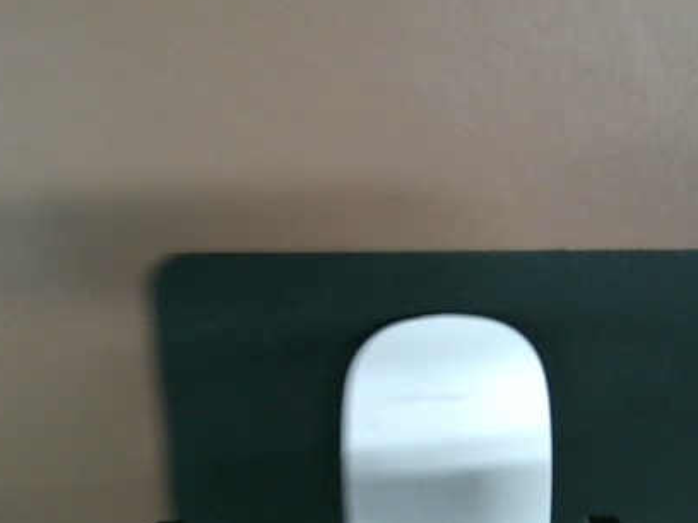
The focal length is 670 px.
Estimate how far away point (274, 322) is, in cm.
19.3
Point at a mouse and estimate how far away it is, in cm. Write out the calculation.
Location: (445, 462)
Opposite edges: (341, 489), (551, 489)
Size in pixels = 551 - 341 = 210 px
Real size ~ 6.0 cm
Distance = focal length * real size / size in pixels = 670 * 6.0 / 210 = 19.1 cm
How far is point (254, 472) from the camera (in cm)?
20.4
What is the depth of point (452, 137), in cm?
18.5
